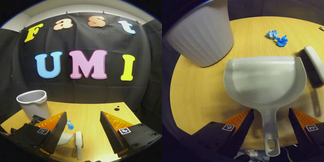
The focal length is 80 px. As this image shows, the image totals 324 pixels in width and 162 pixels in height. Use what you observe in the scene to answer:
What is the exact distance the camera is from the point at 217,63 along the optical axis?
10.78 inches

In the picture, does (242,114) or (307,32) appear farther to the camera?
(307,32)

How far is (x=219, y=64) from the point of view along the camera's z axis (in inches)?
10.61

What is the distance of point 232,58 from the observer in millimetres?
264

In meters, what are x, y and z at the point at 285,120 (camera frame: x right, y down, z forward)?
(0.096, 0.112, 0.155)

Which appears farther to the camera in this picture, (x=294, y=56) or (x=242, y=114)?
(x=294, y=56)

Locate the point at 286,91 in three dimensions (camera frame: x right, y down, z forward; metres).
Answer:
(0.102, 0.030, 0.170)

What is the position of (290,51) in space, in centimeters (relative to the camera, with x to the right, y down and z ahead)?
(15.0, -11.8, 21.9)

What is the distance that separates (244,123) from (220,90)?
153 mm

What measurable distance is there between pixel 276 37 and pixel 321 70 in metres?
0.196

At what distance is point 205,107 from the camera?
0.232 m

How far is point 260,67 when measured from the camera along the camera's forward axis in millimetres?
203

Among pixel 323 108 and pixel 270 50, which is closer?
pixel 323 108

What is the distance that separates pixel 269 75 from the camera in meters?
0.199

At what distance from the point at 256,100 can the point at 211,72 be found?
189 mm

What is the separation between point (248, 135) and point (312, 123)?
0.166 metres

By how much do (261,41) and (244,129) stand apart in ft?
1.010

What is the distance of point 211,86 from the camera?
24.7 centimetres

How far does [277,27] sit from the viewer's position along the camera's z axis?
0.908 ft

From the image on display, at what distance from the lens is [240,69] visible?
213mm

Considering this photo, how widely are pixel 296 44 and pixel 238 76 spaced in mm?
247
